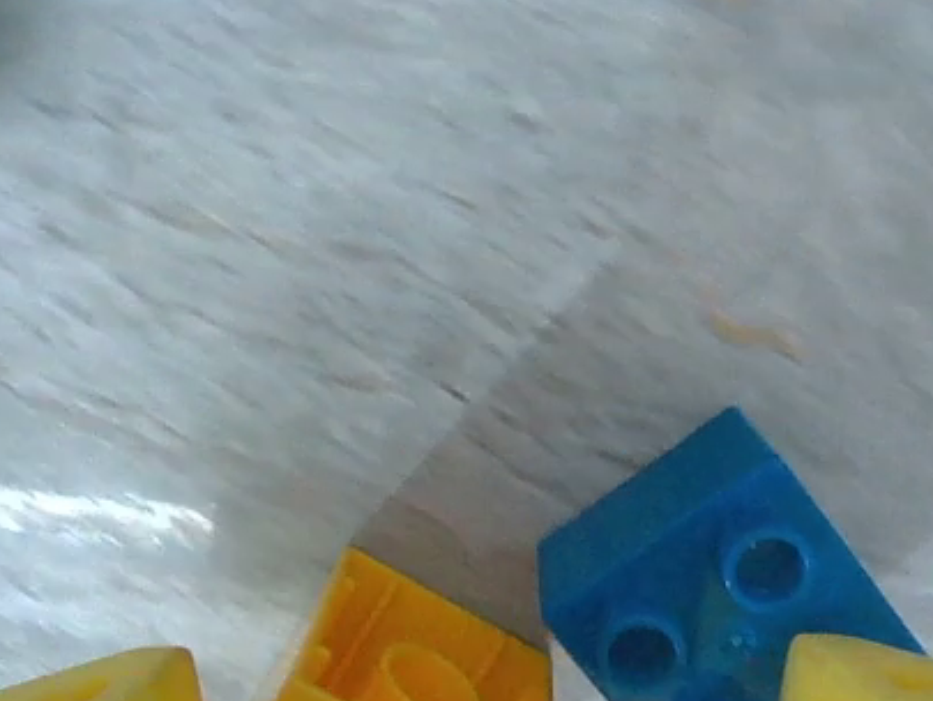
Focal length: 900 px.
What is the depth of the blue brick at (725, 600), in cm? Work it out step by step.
True size ~ 3.1 cm
Opposite edges: (606, 698), (826, 519)
Size in the image = sqrt((826 - 606)**2 + (698 - 519)**2) = 284 px
Depth = focal length * true size / size in the image = 900 * 3.1 / 284 = 9.8 cm
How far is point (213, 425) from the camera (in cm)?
11.5
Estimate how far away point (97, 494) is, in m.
0.118
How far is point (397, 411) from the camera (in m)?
0.114
